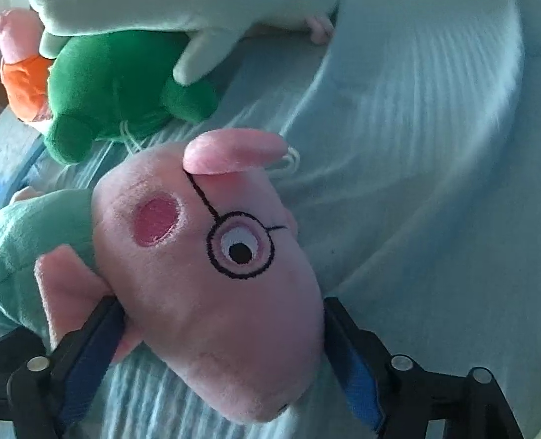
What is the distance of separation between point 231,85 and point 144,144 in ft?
0.27

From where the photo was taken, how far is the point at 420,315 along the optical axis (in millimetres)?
113

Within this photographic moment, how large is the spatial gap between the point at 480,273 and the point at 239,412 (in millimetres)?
113

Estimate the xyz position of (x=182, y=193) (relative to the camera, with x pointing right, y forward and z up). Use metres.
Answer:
(-0.029, 0.099, 0.009)

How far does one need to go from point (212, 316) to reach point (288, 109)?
141mm

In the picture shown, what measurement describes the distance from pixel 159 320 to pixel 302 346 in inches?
1.90

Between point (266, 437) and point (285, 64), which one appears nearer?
point (266, 437)

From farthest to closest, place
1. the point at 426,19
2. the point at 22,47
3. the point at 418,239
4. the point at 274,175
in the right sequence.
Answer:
the point at 22,47 → the point at 426,19 → the point at 274,175 → the point at 418,239

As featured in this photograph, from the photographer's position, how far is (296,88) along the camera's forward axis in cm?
19.3

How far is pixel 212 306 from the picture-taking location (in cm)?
9.0

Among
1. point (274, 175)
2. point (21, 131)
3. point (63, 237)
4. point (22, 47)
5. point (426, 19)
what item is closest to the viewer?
point (63, 237)

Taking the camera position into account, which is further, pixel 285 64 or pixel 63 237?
pixel 285 64

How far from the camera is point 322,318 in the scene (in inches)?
4.16

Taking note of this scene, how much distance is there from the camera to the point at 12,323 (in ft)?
0.31

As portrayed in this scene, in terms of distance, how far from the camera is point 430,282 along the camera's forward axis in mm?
117

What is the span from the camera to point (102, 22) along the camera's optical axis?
11.6cm

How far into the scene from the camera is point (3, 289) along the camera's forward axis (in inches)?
3.47

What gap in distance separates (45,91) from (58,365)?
1.312ft

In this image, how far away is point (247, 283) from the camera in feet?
0.31

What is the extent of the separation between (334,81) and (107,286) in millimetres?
177

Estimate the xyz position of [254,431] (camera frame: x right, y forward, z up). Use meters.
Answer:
(-0.003, 0.109, -0.091)

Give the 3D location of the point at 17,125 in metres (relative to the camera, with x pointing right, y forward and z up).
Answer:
(-0.452, 0.395, 0.175)
